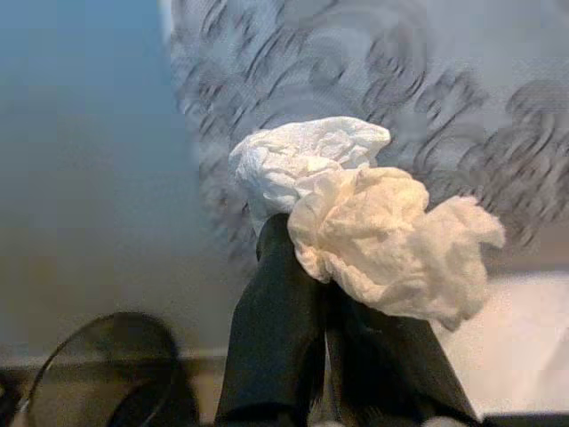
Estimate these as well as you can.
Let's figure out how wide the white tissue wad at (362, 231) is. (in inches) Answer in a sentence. The physical width of the white tissue wad at (362, 231) comes out to 1.4 in.
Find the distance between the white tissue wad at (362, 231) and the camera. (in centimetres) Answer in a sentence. The camera sees the white tissue wad at (362, 231) at a depth of 6.3 cm.
